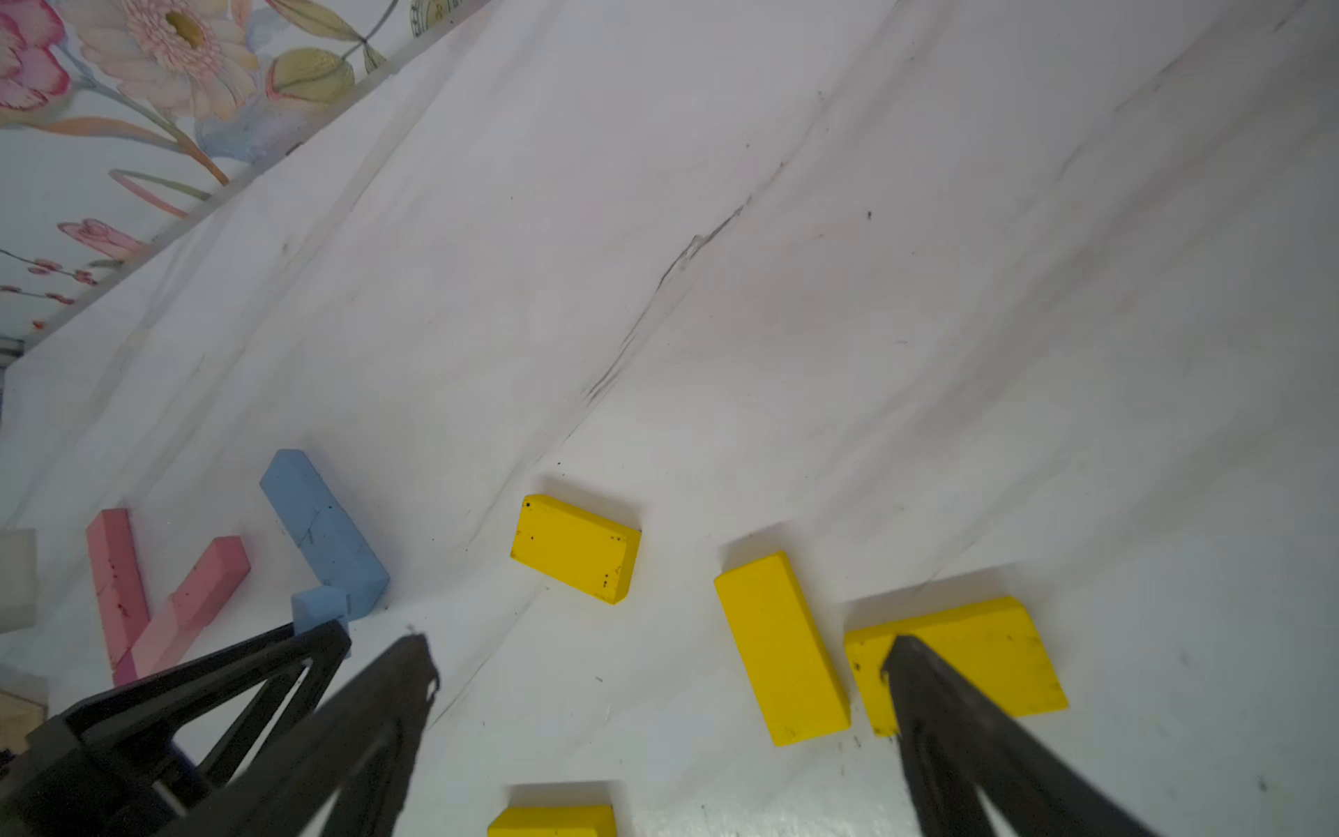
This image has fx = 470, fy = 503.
**Question:** Which is horizontally closer to the left edge of the image, the blue block at (318, 524) or the big yellow block at (579, 547)?
**Answer:** the blue block

**Question:** Counting sideways only, which of the big yellow block at (579, 547) or the blue block at (318, 524) sits farther from the right side of the frame?
**Answer:** the blue block

